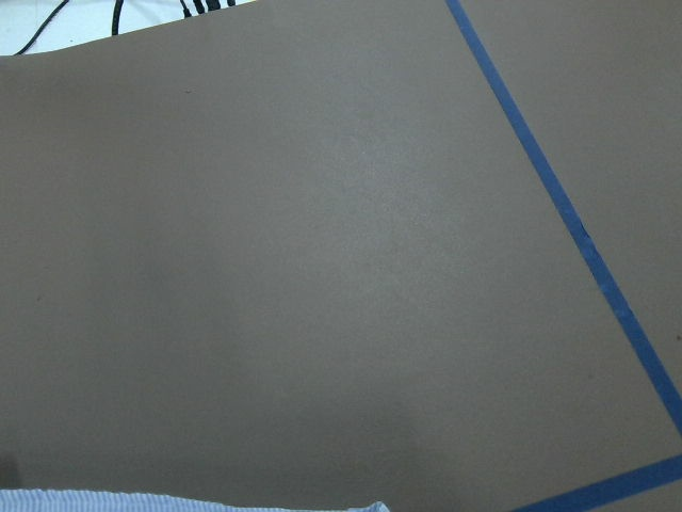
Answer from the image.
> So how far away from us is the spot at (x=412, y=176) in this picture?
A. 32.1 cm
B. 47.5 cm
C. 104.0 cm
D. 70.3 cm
A
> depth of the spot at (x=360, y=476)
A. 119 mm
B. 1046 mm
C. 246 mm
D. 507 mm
C
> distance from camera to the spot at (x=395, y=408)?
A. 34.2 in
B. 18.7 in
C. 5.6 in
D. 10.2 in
D
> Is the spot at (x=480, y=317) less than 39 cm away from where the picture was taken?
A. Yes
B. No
A
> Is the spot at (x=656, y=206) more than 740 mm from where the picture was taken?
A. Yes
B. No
B
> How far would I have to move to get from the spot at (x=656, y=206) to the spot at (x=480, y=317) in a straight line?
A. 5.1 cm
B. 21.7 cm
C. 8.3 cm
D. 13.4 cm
D
